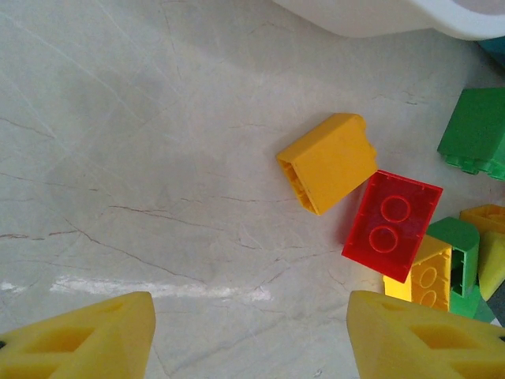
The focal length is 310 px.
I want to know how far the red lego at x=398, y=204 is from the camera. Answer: 0.149 meters.
